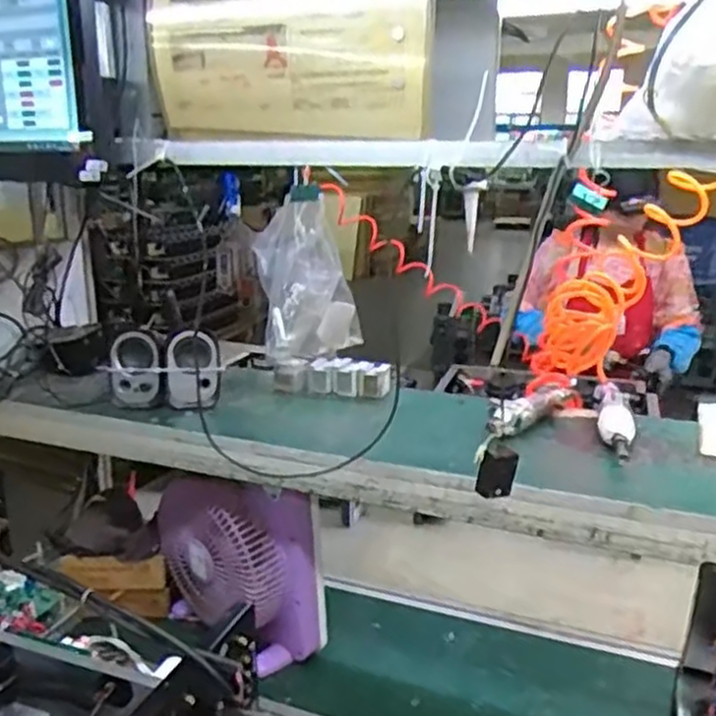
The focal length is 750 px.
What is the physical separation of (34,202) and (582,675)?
113.5 cm

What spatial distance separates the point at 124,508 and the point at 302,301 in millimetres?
546

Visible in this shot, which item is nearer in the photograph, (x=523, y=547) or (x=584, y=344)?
(x=584, y=344)

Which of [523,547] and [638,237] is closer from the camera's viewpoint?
[523,547]

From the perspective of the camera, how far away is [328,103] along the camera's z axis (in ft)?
2.511

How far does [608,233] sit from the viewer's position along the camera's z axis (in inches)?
82.99

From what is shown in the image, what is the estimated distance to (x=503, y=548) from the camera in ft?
4.941

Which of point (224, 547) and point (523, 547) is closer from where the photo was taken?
point (224, 547)

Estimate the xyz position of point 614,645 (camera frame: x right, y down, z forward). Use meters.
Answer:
(0.427, 0.479, 1.242)

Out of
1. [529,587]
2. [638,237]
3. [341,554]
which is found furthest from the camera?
[638,237]

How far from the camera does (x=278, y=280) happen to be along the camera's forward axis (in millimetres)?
1247

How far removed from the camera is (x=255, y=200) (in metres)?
1.940

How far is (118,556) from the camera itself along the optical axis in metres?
1.265

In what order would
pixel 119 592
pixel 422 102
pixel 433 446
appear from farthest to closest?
pixel 119 592, pixel 433 446, pixel 422 102

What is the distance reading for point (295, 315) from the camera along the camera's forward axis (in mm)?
1232

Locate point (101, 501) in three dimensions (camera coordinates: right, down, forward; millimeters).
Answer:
(-482, 269, 1405)

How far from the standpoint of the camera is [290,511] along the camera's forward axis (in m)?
1.082

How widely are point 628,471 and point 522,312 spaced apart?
51.84 inches

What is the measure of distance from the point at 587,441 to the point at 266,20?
62.7 cm

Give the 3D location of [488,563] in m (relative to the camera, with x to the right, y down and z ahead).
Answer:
(0.260, 0.409, 1.490)

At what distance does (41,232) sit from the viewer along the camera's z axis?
50.48 inches

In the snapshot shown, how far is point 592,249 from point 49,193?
4.870 ft

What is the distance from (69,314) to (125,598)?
50.5 centimetres
